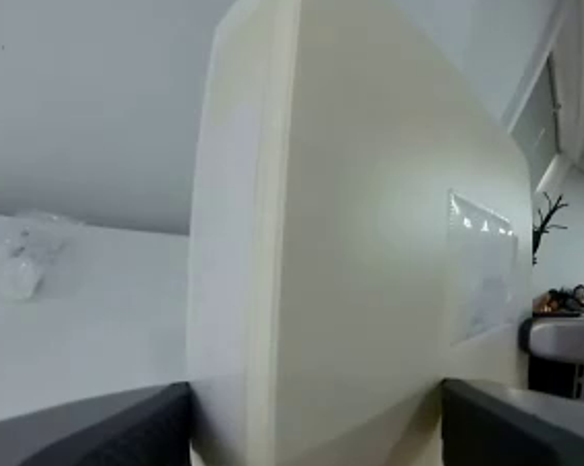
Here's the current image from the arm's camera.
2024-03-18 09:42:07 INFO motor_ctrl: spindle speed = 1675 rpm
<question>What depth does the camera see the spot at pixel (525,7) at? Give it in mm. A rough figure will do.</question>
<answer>928 mm</answer>
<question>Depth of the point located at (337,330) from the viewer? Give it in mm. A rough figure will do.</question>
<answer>61 mm</answer>
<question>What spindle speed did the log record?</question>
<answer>The log recorded a spindle speed of 1675 rpm.</answer>
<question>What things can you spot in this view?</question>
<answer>Cream box-like object, gripper fingers, crumpled clear plastic, pale surface, dark branch-like shape, grey rounded object</answer>
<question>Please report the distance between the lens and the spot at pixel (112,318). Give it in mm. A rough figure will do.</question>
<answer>287 mm</answer>
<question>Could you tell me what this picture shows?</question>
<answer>A large cream-white, box-like object with a clear plastic patch on its side stands between two dark gripper fingers, with a pale surface and some crumpled clear plastic to the left.</answer>
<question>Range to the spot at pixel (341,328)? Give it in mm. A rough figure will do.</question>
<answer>62 mm</answer>
